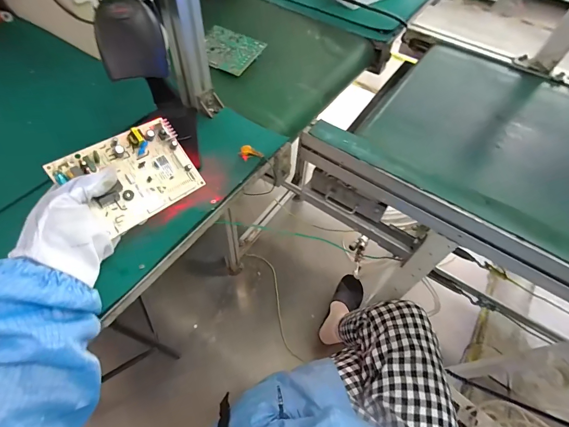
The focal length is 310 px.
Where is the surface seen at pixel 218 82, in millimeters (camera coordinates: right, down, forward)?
(-126, -251, 589)

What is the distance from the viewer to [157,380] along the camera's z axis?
4.692 ft

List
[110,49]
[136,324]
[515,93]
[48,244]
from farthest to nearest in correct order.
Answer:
[136,324] > [515,93] > [110,49] > [48,244]

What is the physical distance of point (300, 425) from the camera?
0.367 meters

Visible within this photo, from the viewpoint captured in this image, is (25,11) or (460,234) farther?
(25,11)

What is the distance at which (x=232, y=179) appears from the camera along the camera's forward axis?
462 millimetres

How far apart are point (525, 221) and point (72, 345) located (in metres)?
0.526

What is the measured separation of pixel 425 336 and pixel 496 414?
0.660 meters

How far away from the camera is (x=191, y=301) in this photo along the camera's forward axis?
1.729 metres

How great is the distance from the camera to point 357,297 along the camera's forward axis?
1.046m

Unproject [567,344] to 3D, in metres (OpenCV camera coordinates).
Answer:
(0.529, 0.246, 0.577)

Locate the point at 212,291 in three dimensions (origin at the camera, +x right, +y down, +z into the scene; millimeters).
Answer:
(-414, 445, 1764)

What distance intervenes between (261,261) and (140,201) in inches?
32.97

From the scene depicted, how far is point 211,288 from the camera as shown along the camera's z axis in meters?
1.771

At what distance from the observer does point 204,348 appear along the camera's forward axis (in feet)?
3.570

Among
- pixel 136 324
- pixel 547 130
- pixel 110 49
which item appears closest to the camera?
pixel 110 49

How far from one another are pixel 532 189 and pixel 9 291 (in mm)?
702

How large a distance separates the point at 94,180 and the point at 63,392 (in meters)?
0.192

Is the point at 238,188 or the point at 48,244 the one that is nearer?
the point at 48,244

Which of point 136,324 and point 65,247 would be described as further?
point 136,324

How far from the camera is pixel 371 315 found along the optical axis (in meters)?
0.594

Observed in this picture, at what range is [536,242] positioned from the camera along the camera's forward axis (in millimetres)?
393

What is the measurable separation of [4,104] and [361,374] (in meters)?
0.759
